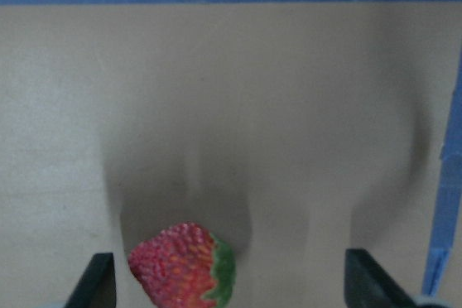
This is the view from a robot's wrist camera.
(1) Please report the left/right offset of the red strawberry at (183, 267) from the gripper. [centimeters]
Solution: 1.7 centimeters left
